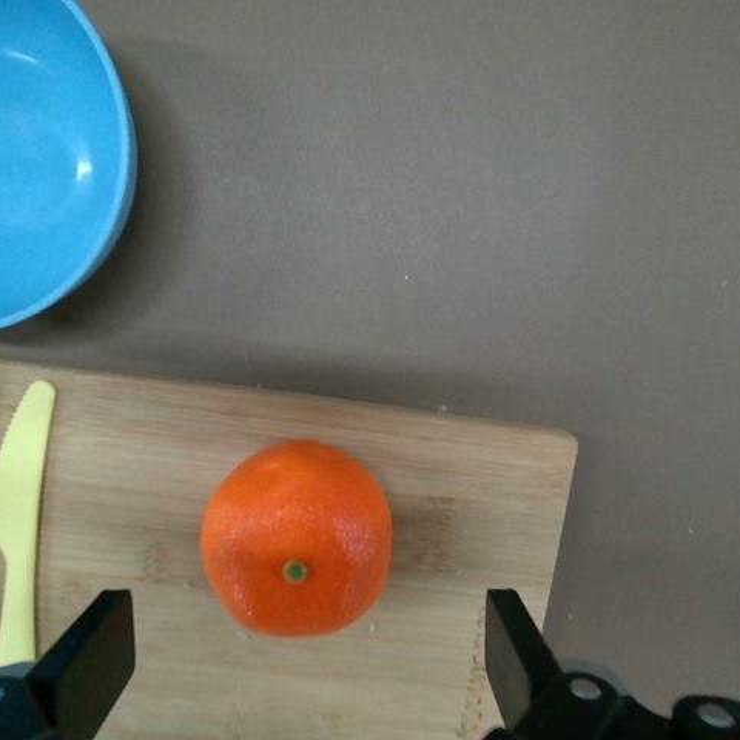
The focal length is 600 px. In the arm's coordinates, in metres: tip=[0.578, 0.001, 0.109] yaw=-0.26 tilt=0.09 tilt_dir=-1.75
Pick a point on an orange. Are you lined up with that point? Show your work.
Orange: at (298, 523)
Spot straight below the gripper: (318, 532)
Offset right in the picture ≈ -0.007 m
Offset up in the picture ≈ 0.003 m
Picture right, in the arm's axes = (cos(yaw), sin(yaw)) = (cos(-0.26), sin(-0.26)) = (0.966, -0.257)
Picture up, in the arm's axes = (-sin(yaw), cos(yaw)) = (0.257, 0.966)
Move = offset right × picture right + offset up × picture up = -0.007 × (0.966, -0.257) + 0.003 × (0.257, 0.966) = (-0.006, 0.005) m
Target = tip + move = (0.578, 0.001) + (-0.006, 0.005) = (0.572, 0.006) m
Length of the move = √((-0.006)² + 0.005²) = 0.008 m
Lined up (within 0.02 m)? 0.008 < 0.02, so yes
